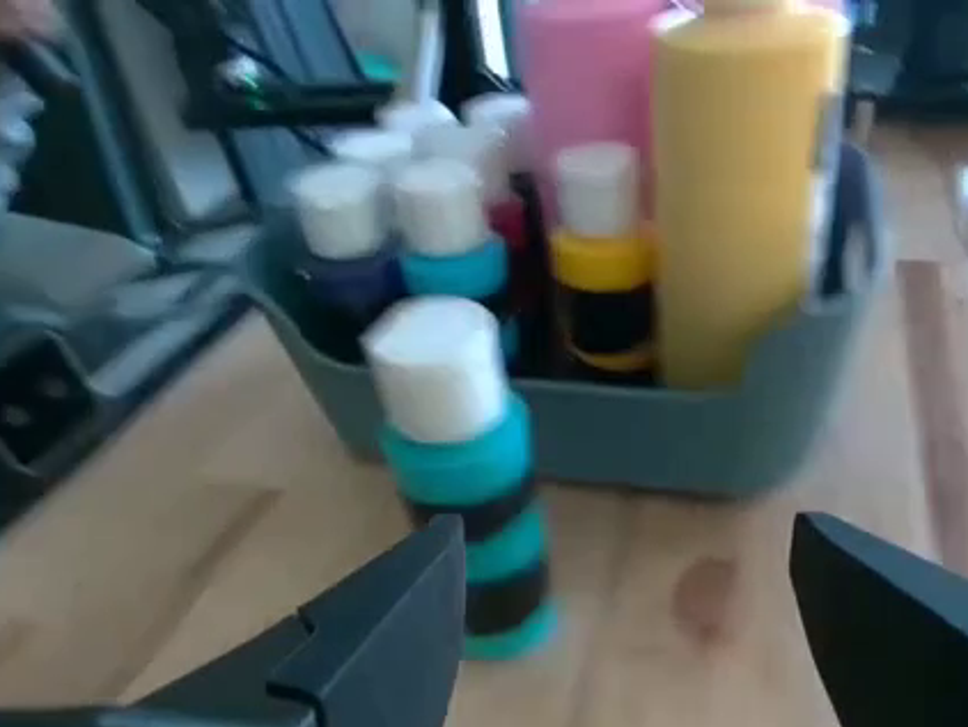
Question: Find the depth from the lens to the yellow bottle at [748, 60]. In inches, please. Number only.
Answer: 6.9

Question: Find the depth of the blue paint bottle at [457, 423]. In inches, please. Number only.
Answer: 6.2

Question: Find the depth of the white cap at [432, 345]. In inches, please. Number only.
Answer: 6.1

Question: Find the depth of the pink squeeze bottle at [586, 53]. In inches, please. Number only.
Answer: 9.1

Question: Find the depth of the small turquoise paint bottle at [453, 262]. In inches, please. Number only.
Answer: 9.1

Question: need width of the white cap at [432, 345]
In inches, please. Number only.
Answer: 1.0

